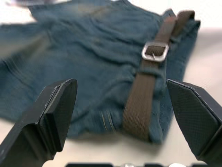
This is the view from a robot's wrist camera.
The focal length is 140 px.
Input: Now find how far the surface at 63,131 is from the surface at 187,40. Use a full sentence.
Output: As the crow flies, the surface at 187,40 to the surface at 63,131 is 32.3cm.
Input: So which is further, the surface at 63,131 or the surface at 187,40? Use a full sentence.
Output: Seen from the camera, of the surface at 63,131 and the surface at 187,40 the further one is the surface at 187,40.
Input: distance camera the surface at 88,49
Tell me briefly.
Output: The surface at 88,49 lies at roughly 30.2cm from the camera.
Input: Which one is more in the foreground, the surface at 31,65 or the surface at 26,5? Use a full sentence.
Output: Of the surface at 31,65 and the surface at 26,5, the one in front from the camera's view is the surface at 31,65.
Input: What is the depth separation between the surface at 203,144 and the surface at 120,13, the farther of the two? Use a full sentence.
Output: The surface at 120,13 is farther from the camera than the surface at 203,144 by 36.6cm.
